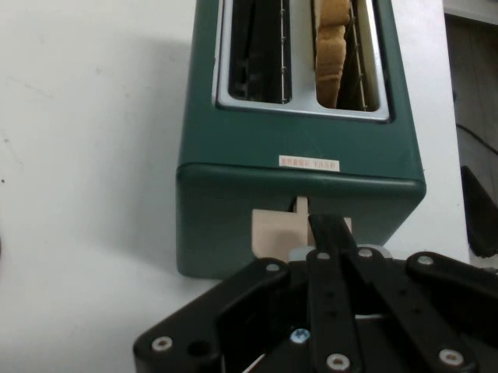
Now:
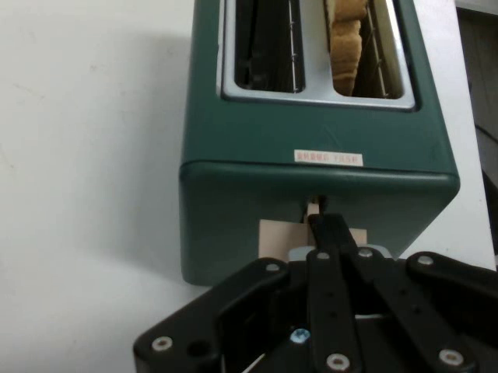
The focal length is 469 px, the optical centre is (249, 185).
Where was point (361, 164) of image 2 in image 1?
[338, 169]
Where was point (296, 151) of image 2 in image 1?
[280, 156]
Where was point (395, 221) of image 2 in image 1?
[370, 220]
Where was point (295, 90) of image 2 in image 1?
[283, 100]
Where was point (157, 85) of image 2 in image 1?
[158, 89]
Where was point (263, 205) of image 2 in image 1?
[251, 204]
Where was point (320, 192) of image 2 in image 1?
[302, 194]
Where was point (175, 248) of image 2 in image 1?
[171, 242]
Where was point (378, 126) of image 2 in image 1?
[355, 135]
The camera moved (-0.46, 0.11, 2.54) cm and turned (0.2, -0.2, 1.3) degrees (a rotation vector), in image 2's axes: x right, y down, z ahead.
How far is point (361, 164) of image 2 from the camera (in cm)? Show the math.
In image 1: (338, 169)
Lens distortion: small
Corrected for the turn = (338, 169) rotated by (-0.2, 0.2, -1.3) degrees = (339, 169)
Shift in x = 339 - 361 = -22 px
Pixels from centre = 339 - 249 = 90 px
Depth = (focal length * move right - pixels from centre * move ahead) / shift = (469 * (-0.46) - 90 * 2.54) / (-22) = (-215.74 - 228.6) / (-22) = -444.34 / (-22) = 20.2 cm
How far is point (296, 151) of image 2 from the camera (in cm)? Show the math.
In image 1: (280, 156)
Lens distortion: small
Corrected for the turn = (280, 156) rotated by (-0.2, 0.2, -1.3) degrees = (281, 157)
Shift in x = 281 - 296 = -15 px
Pixels from centre = 281 - 249 = 32 px
Depth = (focal length * move right - pixels from centre * move ahead) / shift = (469 * (-0.46) - 32 * 2.54) / (-15) = (-215.74 - 81.28) / (-15) = -297.02 / (-15) = 19.8 cm
